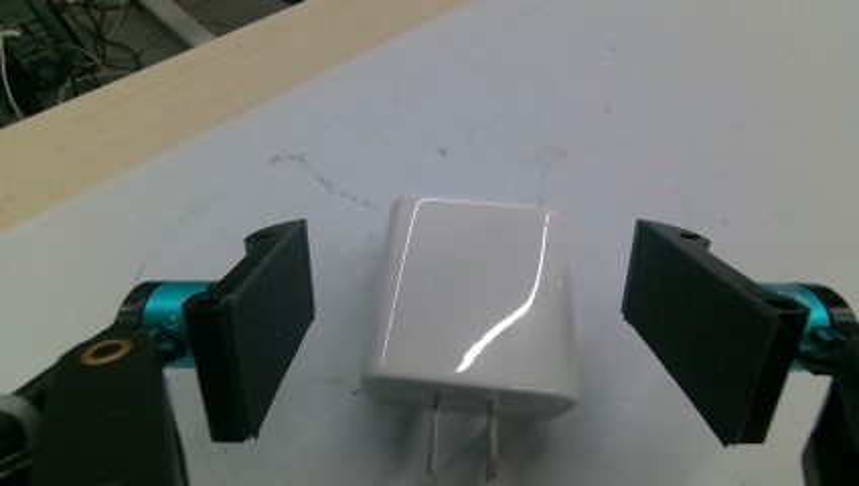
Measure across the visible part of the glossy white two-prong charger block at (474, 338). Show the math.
Actual span ≈ 4.6 cm
Edges: (375, 330), (575, 347)
Span in the image = sqrt((575 - 375)^2 + (347 - 330)^2) = 201 px
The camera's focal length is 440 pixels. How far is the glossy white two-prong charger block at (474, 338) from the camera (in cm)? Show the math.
Depth = focal length * actual span / span in the image = 440 * 4.6 / 201 = 10.1 cm
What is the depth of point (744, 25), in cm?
21.1
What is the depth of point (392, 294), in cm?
10.5
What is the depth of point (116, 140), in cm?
16.3
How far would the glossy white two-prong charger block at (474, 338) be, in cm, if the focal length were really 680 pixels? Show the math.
Depth = focal length * actual span / span in the image = 680 * 4.6 / 201 = 15.6 cm
